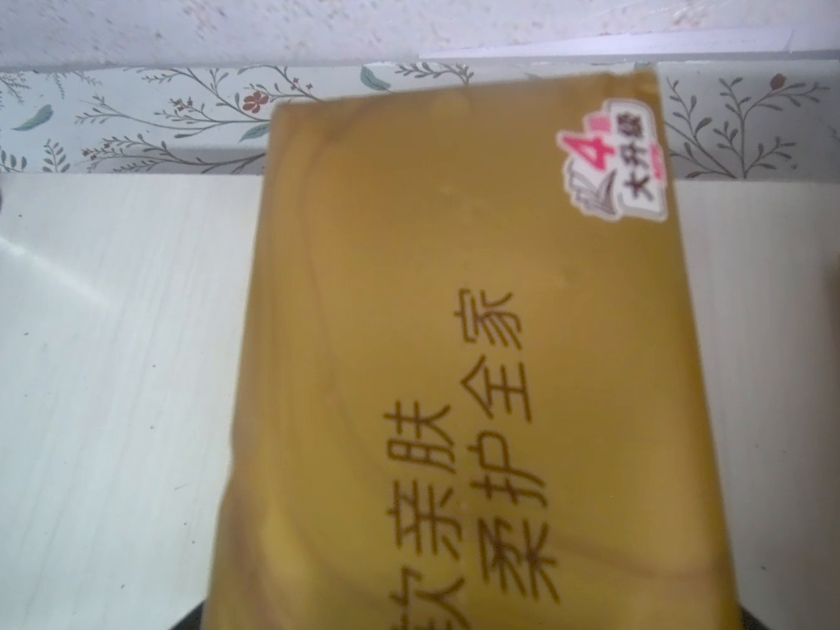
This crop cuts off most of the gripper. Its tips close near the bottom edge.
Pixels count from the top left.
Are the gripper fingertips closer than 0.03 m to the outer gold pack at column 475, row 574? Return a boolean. False
